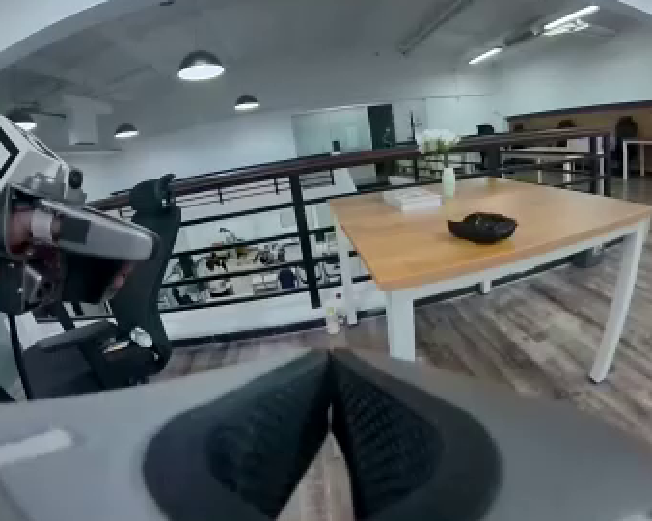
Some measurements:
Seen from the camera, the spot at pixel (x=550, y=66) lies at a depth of four hundred fourteen centimetres.
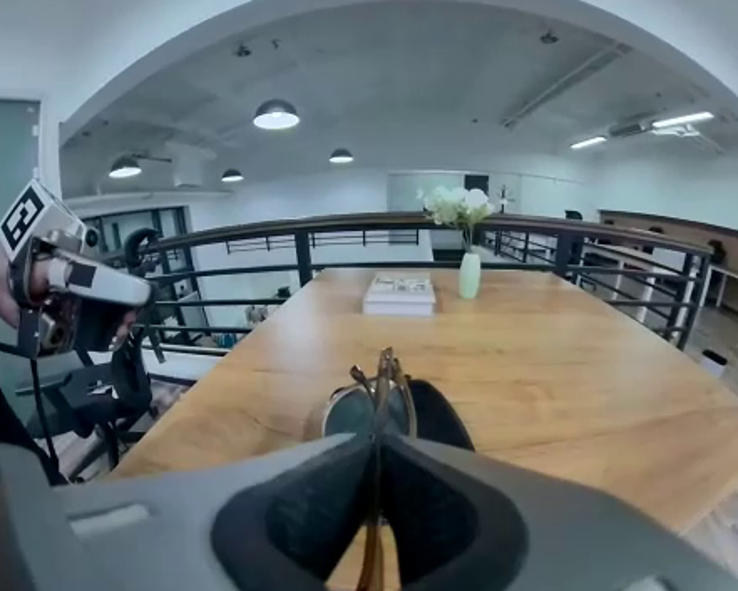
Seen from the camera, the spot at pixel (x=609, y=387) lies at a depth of twenty-nine centimetres.
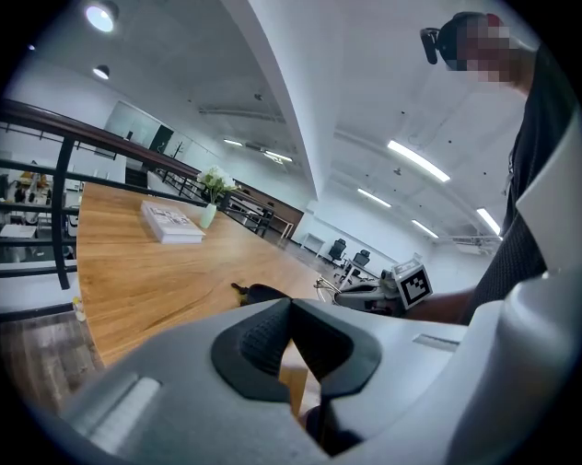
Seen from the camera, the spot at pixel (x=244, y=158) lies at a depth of five hundred seventy-seven centimetres.
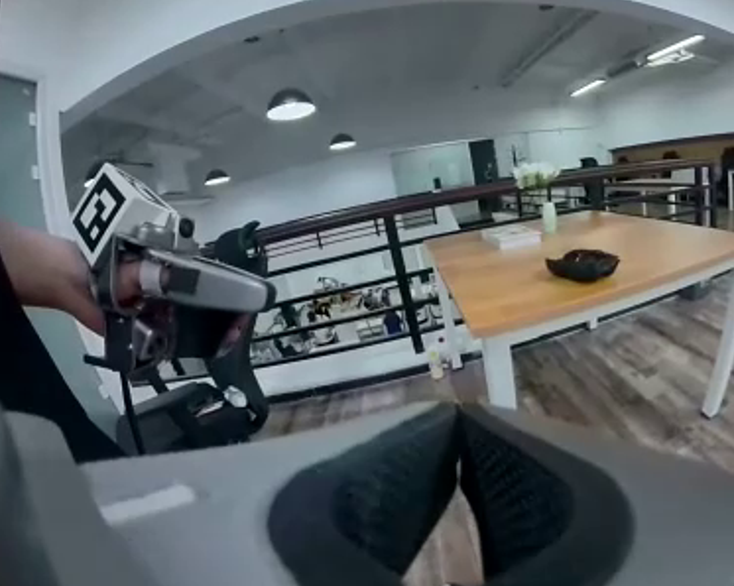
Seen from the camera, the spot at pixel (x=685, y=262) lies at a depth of forty-five centimetres.
